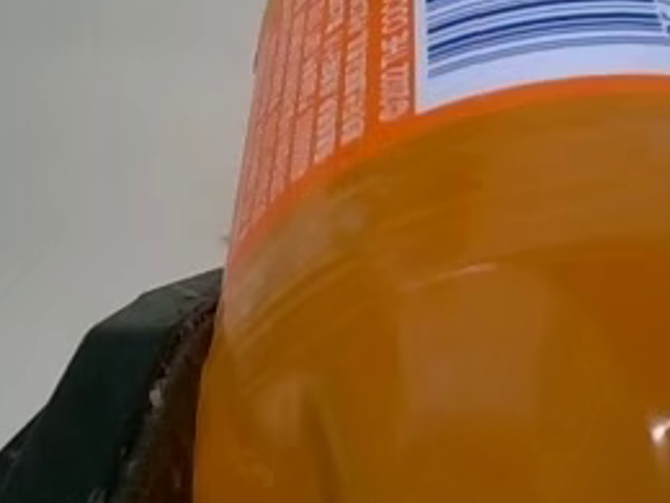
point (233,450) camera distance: 6.9 cm
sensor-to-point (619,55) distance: 6.7 cm
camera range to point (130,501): 6.9 cm
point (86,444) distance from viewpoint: 7.1 cm
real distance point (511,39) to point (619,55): 0.8 cm
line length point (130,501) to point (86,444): 0.5 cm
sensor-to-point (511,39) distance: 6.9 cm
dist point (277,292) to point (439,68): 1.9 cm
